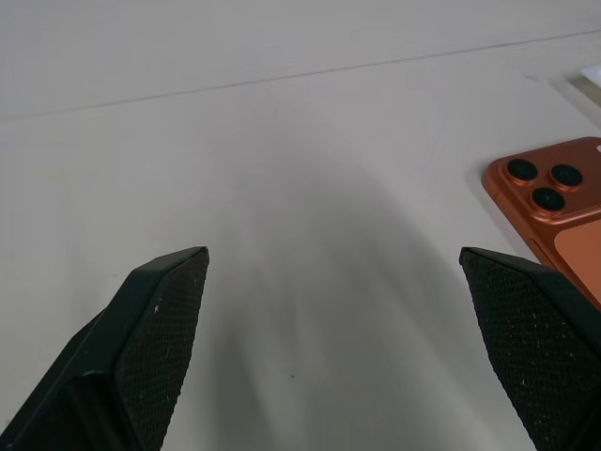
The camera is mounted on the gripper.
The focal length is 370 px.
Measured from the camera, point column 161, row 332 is 6.9cm away.
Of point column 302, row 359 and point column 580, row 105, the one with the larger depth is point column 580, row 105.
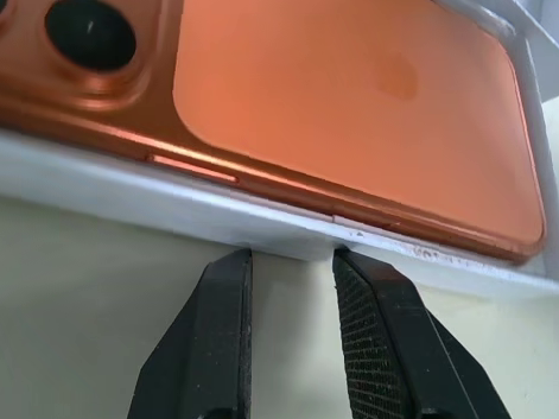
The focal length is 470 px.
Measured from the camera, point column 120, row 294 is 8.7cm away.
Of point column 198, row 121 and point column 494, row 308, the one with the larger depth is point column 494, row 308.
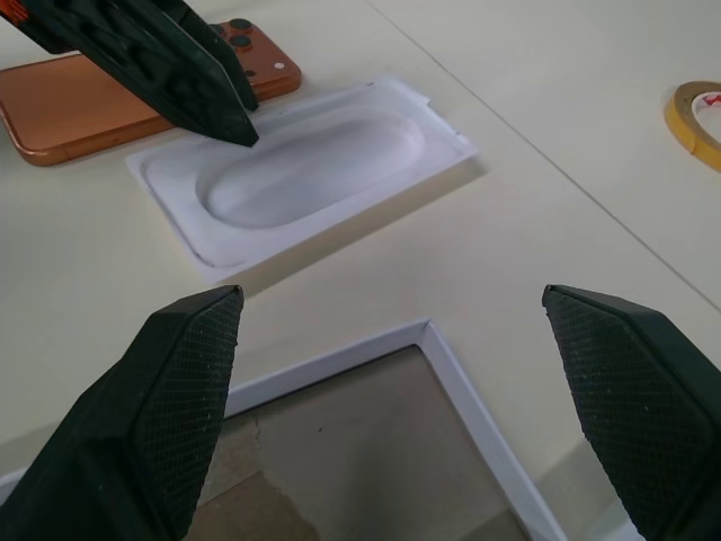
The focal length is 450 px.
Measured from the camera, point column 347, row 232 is 22.7cm away.
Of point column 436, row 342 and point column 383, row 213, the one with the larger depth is point column 383, row 213.
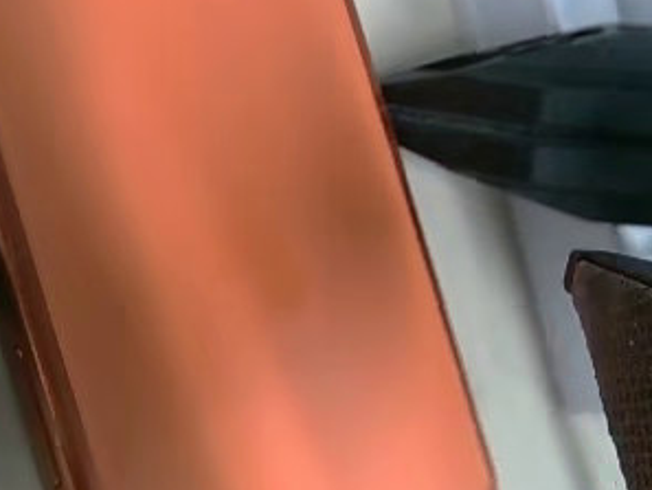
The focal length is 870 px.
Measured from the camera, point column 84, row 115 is 9.3cm away.
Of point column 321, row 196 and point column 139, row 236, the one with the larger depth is point column 321, row 196.
